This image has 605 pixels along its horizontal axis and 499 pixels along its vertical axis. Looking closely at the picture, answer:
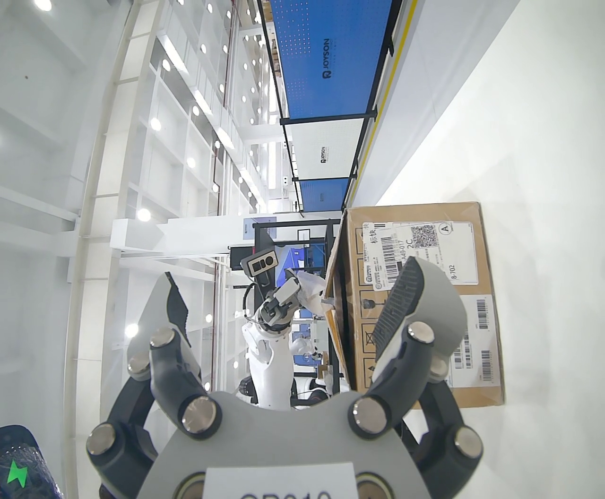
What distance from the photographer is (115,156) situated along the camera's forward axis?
3.153 m

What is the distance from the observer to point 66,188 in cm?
290.5

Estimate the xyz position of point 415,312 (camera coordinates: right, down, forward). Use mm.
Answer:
(38, 21, 74)

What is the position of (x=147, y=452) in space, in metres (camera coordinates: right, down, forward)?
(-0.043, 0.058, 0.061)

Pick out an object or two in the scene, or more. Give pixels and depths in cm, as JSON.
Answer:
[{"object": "box", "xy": [468, 218], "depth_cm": 26.7}]

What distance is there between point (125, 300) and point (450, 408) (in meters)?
4.188

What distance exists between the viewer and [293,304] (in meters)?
0.411

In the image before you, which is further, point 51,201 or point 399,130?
point 51,201

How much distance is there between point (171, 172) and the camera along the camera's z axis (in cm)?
452.0

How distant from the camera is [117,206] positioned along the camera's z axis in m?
3.010

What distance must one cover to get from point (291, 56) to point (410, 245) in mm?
2537

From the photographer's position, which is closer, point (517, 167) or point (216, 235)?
point (517, 167)

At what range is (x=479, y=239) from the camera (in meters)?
0.261

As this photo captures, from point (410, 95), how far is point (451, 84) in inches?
25.72

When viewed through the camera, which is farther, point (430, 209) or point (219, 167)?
point (219, 167)

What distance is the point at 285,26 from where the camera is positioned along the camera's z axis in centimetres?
182.2

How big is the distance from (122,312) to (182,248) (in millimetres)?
1200

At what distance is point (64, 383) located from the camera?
8.192 feet
